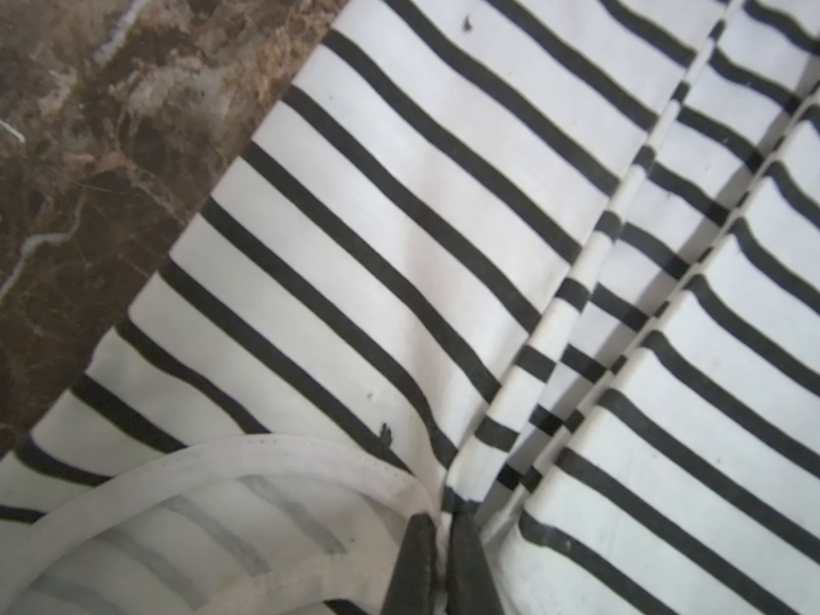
Question: Must the jaws be moved left so they line up with the striped cloth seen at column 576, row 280? Answer in JSON.
Answer: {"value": false}

Question: What's the z-distance of the striped cloth from the camera? Use cm. Answer in JSON.
Answer: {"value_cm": 10.0}

Question: My hand camera: how far up or down to the striped cloth from my aim? Use cm. Answer in JSON. Count up as positive.
Answer: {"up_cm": 5.0}

